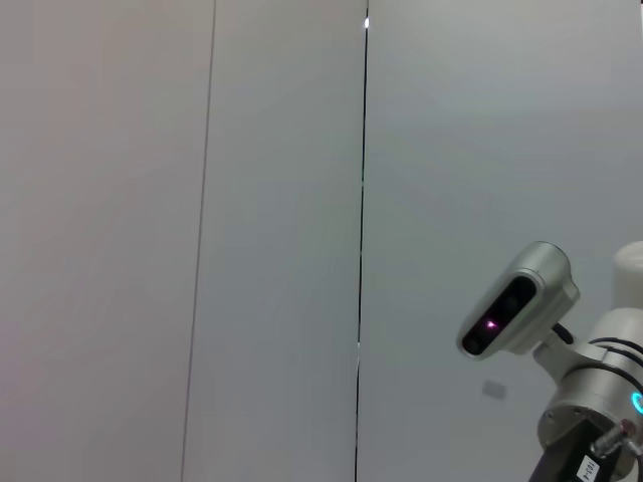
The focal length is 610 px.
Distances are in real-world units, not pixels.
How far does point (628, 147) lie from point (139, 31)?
62.0 cm

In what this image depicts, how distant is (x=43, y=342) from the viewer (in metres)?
0.42

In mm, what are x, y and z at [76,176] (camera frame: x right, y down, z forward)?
(-172, -49, 447)

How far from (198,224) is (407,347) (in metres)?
0.43

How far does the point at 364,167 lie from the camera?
3.092ft

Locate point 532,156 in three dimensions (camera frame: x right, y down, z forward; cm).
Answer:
(29.8, -12.0, 84.2)

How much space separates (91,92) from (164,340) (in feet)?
0.69

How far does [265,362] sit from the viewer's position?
68.4 cm

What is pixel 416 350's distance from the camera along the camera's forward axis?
0.89 metres

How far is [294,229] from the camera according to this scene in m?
0.75

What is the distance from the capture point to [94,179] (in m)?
0.46

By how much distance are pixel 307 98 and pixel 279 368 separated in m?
0.34

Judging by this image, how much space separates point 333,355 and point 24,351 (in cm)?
50.0

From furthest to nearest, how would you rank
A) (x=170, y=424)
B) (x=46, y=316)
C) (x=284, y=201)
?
(x=284, y=201), (x=170, y=424), (x=46, y=316)

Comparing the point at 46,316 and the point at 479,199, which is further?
the point at 479,199

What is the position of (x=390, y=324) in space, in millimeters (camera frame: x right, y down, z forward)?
(112, 120, 905)

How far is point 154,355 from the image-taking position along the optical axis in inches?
20.34

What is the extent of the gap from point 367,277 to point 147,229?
1.549 feet

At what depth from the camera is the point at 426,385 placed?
34.44 inches

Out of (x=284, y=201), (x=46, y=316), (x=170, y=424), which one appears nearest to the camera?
(x=46, y=316)

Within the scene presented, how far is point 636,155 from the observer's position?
0.79m

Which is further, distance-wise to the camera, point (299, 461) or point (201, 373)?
point (299, 461)
